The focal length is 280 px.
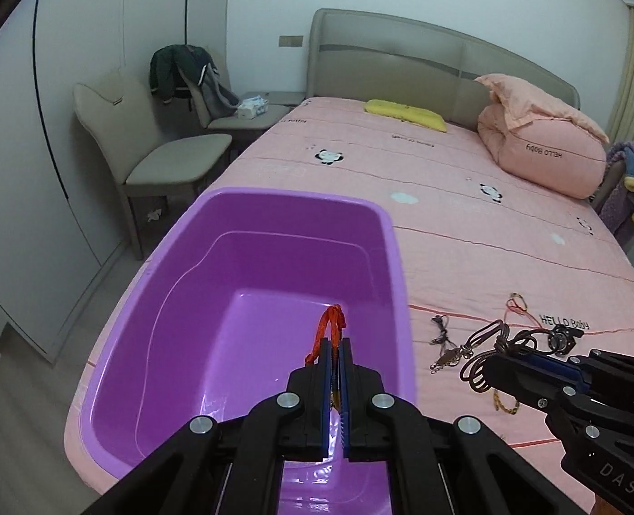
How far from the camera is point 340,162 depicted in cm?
85.9

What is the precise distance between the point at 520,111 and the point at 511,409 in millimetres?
1136

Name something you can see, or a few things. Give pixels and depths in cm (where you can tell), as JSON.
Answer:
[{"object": "red cord bracelet", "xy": [336, 322]}, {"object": "beige chair", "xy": [172, 154], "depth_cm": 96.9}, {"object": "purple plastic bin", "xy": [289, 200], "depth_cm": 36.1}, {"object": "brown cord", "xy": [484, 349]}]

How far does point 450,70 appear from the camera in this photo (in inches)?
49.73

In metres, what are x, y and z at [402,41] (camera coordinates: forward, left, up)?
(1.231, -0.478, 1.312)

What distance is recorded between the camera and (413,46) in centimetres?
123.6

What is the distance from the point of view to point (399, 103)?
4.866 feet

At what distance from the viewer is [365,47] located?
51.11 inches

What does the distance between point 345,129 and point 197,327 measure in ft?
3.481

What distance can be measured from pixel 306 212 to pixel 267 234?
0.223 ft

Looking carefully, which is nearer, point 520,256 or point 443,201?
point 520,256

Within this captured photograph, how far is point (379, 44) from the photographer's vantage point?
1.270 m

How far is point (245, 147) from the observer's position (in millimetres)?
1296

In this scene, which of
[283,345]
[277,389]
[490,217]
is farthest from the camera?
[490,217]

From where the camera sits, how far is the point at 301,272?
16.94 inches

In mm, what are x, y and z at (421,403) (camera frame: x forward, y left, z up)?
(329, -145, -204)

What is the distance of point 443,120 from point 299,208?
4.912 ft

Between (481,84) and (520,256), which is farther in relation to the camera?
(481,84)
